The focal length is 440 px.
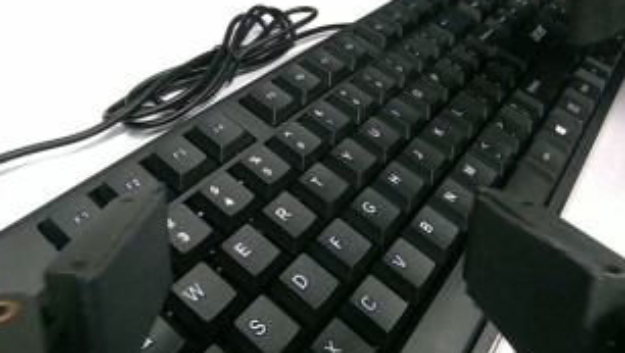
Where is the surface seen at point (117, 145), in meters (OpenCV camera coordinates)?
(-0.077, -0.012, 0.169)

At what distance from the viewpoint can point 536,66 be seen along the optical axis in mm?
247

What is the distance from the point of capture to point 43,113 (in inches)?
6.73

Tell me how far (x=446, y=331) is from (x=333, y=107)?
9.6 centimetres

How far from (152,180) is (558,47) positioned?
0.24 metres

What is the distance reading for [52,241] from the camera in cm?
12.0

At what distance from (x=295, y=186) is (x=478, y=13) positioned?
0.18 meters

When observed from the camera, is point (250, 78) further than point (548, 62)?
No

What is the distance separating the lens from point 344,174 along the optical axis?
6.37 inches

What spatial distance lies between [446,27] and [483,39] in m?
0.02

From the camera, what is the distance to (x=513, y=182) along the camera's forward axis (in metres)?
0.18

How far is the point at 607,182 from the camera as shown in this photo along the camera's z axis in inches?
8.66

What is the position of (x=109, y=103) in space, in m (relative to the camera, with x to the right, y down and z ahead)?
(-0.087, -0.031, 0.183)

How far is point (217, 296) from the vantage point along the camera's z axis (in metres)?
0.12

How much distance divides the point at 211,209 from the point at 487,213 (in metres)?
0.08

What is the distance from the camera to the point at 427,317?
131 mm

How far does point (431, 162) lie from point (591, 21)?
7.2cm

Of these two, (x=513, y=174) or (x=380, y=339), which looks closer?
(x=380, y=339)

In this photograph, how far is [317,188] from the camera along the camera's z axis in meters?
0.15

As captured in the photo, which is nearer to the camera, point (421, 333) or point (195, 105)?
point (421, 333)

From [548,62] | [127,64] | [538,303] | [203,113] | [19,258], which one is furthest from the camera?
[548,62]

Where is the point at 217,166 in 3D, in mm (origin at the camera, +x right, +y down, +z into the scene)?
(-33, -3, 152)

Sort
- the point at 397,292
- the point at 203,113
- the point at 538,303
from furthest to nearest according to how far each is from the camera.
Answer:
the point at 203,113 > the point at 397,292 > the point at 538,303
